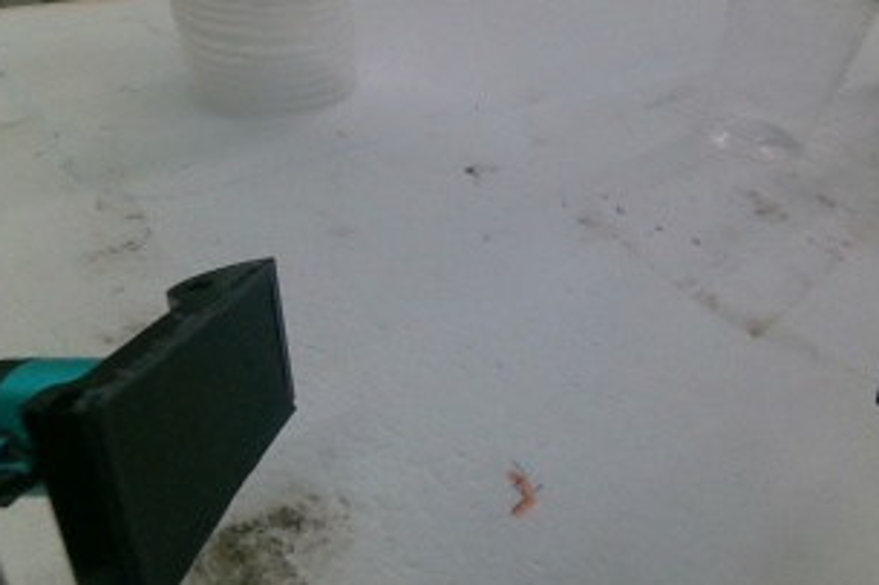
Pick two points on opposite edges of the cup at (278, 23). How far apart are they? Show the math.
Real size ~ 6.6 cm
Edges: (177, 23), (350, 23)
Size in pixels = 350 - 177 = 173 px
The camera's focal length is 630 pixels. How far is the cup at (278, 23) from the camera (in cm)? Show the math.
Depth = focal length * real size / size in pixels = 630 * 6.6 / 173 = 24.0 cm
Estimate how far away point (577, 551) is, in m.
0.131
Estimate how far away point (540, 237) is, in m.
0.216
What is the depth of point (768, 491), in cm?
14.9
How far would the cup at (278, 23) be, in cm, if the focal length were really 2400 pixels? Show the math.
Depth = focal length * real size / size in pixels = 2400 * 6.6 / 173 = 91.6 cm
